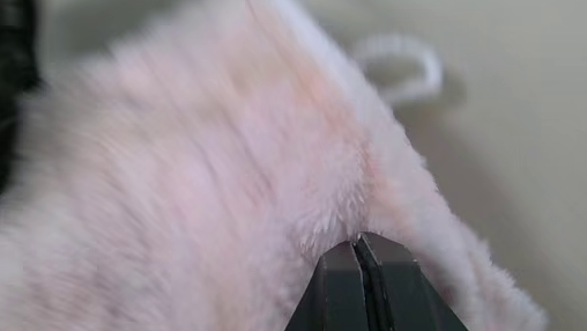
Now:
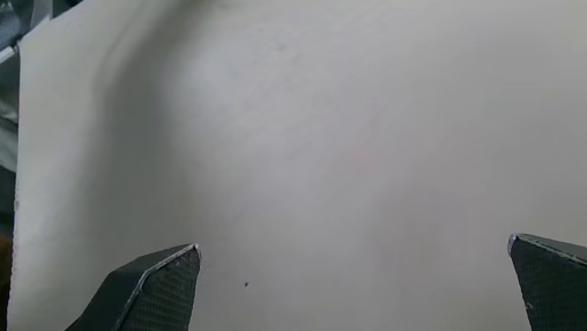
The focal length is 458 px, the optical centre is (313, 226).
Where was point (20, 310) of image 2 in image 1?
out of view
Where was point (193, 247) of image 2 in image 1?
on the gripper
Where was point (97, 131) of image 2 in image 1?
out of view
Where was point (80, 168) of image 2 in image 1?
out of view
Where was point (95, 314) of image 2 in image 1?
on the gripper
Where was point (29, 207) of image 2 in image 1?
out of view
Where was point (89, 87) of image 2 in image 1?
out of view
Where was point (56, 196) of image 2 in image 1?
out of view
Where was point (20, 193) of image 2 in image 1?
out of view
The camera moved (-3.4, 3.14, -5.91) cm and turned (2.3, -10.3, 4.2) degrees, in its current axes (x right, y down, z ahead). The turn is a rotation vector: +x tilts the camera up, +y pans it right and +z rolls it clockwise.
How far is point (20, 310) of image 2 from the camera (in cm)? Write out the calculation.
In image 1: out of view, so can't triangulate
Depth ≈ 26.4 cm
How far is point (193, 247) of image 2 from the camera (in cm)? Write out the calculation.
In image 1: it moves with the camera, so can't triangulate
Depth ≈ 9.8 cm
